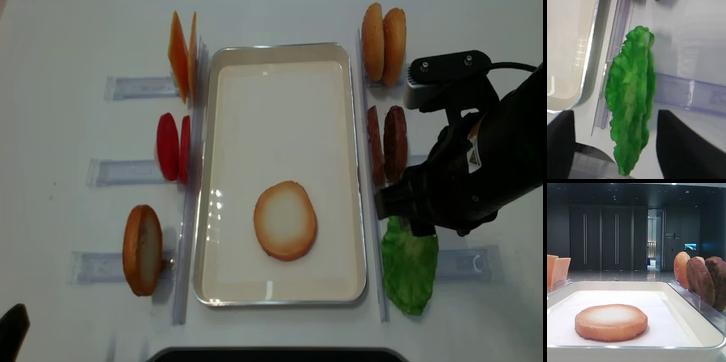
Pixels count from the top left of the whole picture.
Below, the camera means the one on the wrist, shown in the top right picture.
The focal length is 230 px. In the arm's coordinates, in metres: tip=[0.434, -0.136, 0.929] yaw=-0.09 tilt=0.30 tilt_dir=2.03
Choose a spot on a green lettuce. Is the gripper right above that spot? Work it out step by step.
Green lettuce: pixel (630, 94)
Spot straight below the gripper: (627, 99)
Offset right in the picture ~ 0.002 m
Offset up in the picture ~ 0.003 m
Picture right, in the arm's axes = (cos(yaw), sin(yaw)) = (cos(-0.09), sin(-0.09)) = (0.996, -0.090)
Picture up, in the arm's axes = (-sin(yaw), cos(yaw)) = (0.090, 0.996)
Move = offset right * picture right + offset up * picture up = 0.002 * (0.996, -0.090) + 0.003 * (0.090, 0.996) = (0.002, 0.003) m
Goal = tip + move = (0.434, -0.136) + (0.002, 0.003) = (0.436, -0.133) m
Distance to move = sqrt(0.002**2 + 0.003**2) = 0.004 m
Lined up (within 0.02 m)? 0.004 < 0.02, so yes
